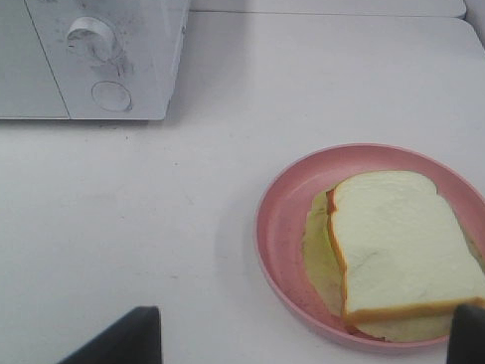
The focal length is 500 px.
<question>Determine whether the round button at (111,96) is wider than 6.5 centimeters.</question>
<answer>no</answer>
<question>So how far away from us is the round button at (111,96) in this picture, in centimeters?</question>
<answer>48.1</answer>
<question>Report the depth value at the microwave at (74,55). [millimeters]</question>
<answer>445</answer>
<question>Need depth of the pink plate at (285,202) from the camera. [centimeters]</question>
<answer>45.1</answer>
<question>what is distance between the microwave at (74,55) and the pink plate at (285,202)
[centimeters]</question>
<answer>22.9</answer>
